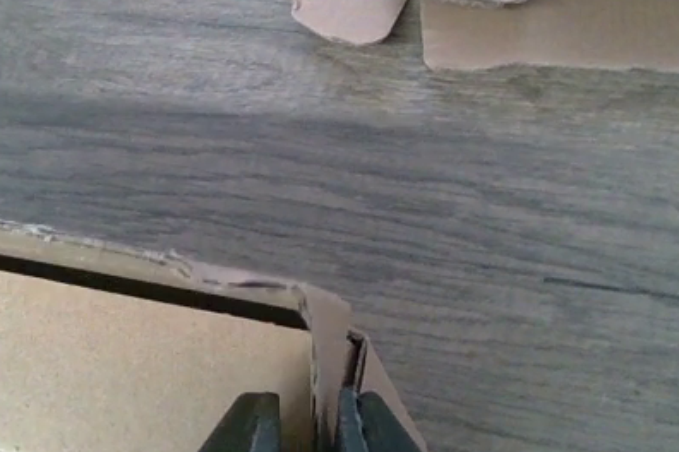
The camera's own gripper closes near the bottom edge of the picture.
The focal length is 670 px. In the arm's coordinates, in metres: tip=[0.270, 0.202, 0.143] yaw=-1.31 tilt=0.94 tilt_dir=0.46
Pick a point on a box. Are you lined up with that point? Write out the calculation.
Box: at (84, 356)
Where the gripper would land if lowered vertically: (307, 434)
Offset right in the picture ≈ -0.040 m
Offset up in the picture ≈ 0.015 m
Picture right, in the arm's axes = (cos(yaw), sin(yaw)) = (cos(-1.31), sin(-1.31)) = (0.258, -0.966)
Picture up, in the arm's axes = (-sin(yaw), cos(yaw)) = (0.966, 0.258)
Move = offset right × picture right + offset up × picture up = -0.040 × (0.258, -0.966) + 0.015 × (0.966, 0.258) = (0.004, 0.043) m
New position = tip + move = (0.270, 0.202) + (0.004, 0.043) = (0.274, 0.245) m
Distance to move = √(0.004² + 0.043²) = 0.043 m
Lined up (within 0.02 m)? 0.043 ≥ 0.02, so no
